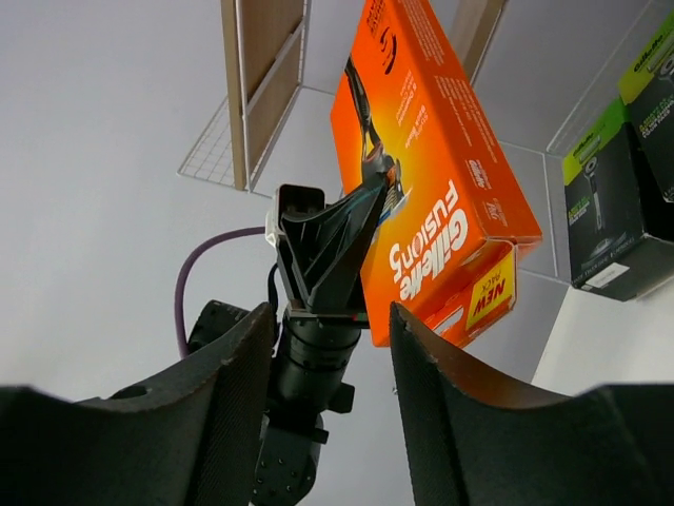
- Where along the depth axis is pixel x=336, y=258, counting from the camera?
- 0.224 m
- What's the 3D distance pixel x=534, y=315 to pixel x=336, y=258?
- 0.484 m
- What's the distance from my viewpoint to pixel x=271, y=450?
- 0.303 m
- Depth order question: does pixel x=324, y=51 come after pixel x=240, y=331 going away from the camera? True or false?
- true
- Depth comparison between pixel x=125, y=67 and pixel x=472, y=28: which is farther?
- pixel x=125, y=67
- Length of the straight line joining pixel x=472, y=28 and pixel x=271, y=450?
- 0.318 m
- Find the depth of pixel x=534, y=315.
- 0.600 m
